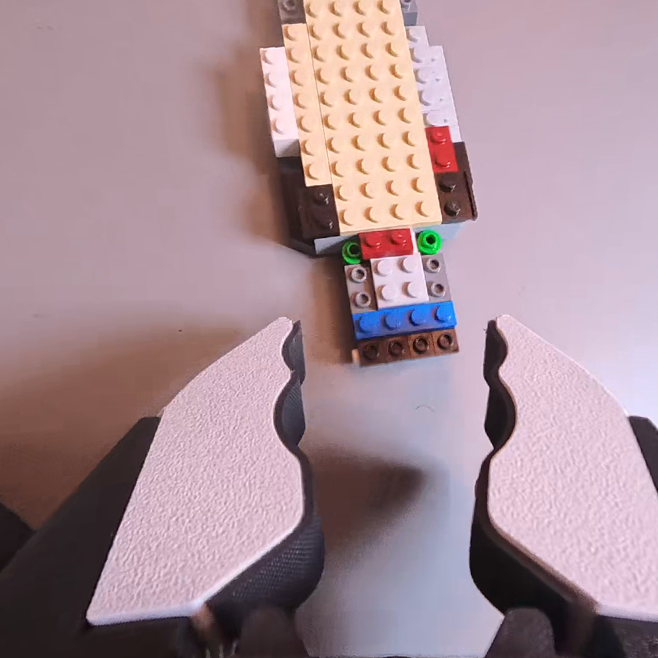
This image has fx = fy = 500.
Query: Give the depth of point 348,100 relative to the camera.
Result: 16.2 centimeters or so.
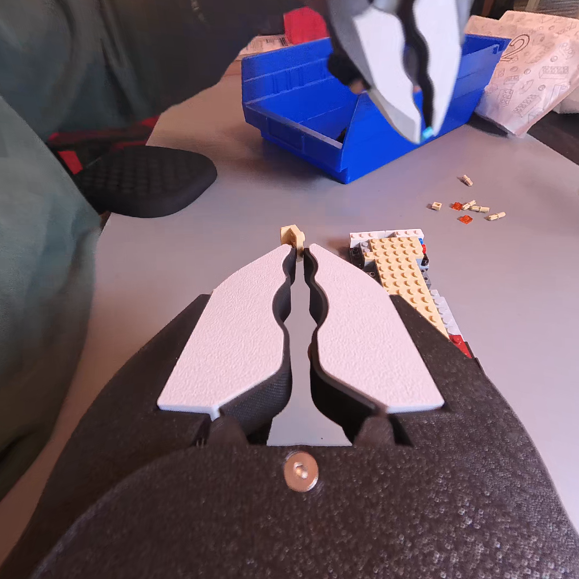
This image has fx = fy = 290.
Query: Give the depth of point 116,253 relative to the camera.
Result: 29.4 centimeters or so.
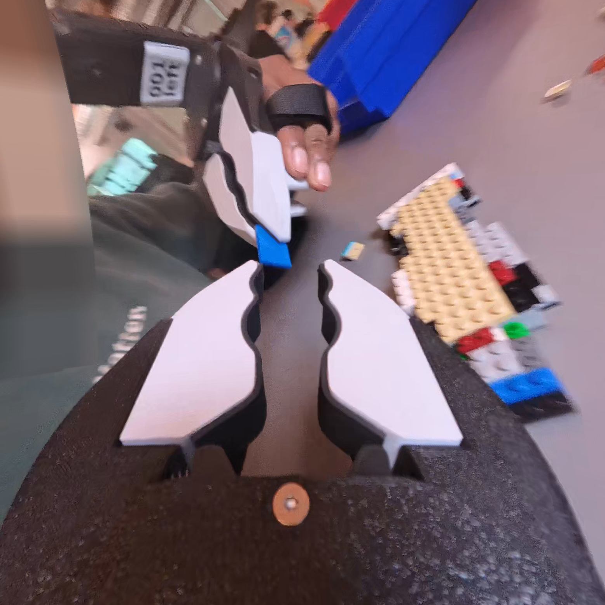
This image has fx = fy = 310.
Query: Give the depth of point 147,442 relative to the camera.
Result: 6.3 centimeters or so.
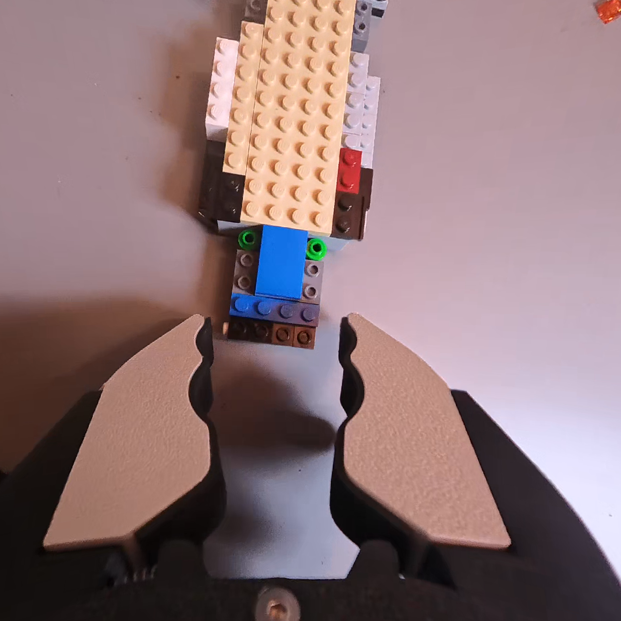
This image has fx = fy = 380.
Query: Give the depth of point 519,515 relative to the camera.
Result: 6.6 centimeters or so.
